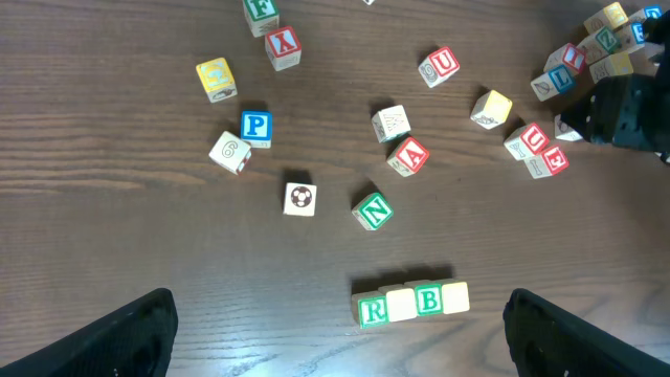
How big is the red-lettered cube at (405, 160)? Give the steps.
Actual size: about 3.9 cm
Opposite edges: (397, 171), (420, 144)
Size in the image = sqrt((420 - 397)^2 + (171 - 144)^2) = 35 px
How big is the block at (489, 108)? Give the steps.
Actual size: about 3.9 cm
Opposite edges: (478, 101), (506, 119)
Size in the image = sqrt((506 - 478)^2 + (119 - 101)^2) = 33 px
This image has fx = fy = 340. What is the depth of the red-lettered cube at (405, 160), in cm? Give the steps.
Depth = focal length * actual size / size in the image = 340 * 3.9 / 35 = 37.9 cm
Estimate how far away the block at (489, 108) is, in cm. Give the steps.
Depth = focal length * actual size / size in the image = 340 * 3.9 / 33 = 40.2 cm
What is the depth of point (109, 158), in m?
0.339
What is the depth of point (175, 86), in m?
0.360
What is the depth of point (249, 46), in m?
0.381
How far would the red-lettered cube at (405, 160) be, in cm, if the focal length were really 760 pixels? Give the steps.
Depth = focal length * actual size / size in the image = 760 * 3.9 / 35 = 84.7 cm
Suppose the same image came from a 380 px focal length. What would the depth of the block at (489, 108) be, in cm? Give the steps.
Depth = focal length * actual size / size in the image = 380 * 3.9 / 33 = 44.9 cm
